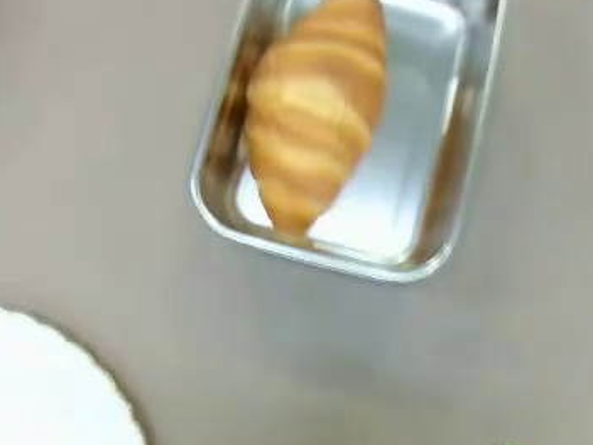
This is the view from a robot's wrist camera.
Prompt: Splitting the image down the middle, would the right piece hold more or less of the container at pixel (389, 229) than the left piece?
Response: more

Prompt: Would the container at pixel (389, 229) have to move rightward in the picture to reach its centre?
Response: no

